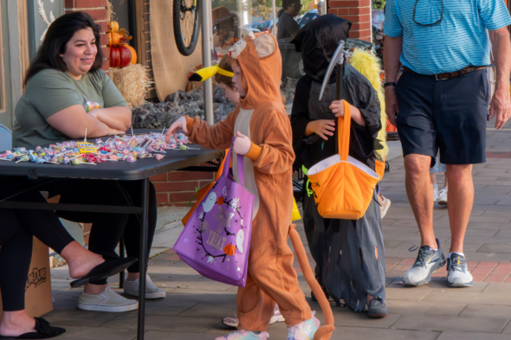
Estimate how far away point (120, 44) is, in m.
7.008
